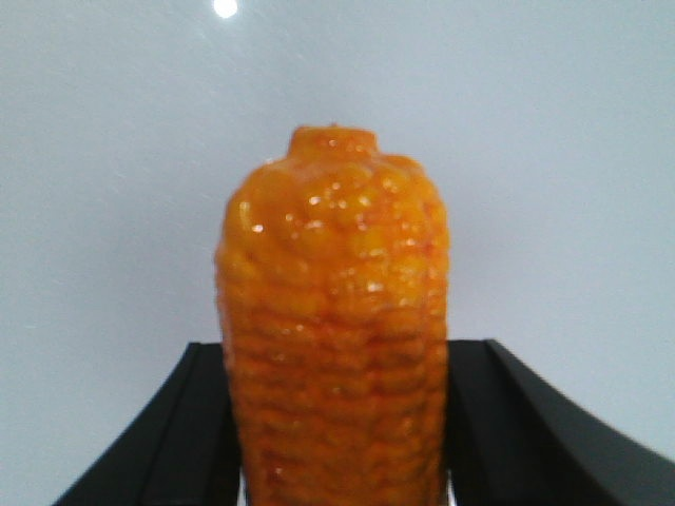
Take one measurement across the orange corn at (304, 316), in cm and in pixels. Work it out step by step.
Real span: about 4.1 cm
Endpoints: (220, 316), (444, 316)
Span in the image = 444 - 220 = 224 px
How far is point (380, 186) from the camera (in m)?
0.087
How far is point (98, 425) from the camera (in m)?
0.200
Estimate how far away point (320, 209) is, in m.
0.084
